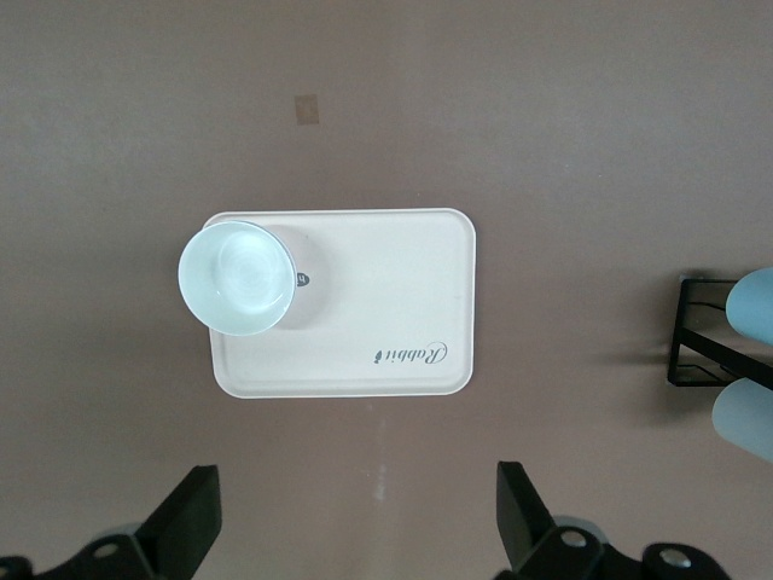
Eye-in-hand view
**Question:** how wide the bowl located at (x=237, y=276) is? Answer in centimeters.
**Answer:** 12.0

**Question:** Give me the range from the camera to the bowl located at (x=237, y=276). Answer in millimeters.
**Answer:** 519

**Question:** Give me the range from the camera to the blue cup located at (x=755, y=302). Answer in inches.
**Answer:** 17.6

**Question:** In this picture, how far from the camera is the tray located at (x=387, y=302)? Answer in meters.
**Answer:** 0.546

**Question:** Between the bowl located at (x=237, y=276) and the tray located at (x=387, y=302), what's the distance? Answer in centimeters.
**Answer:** 17.1

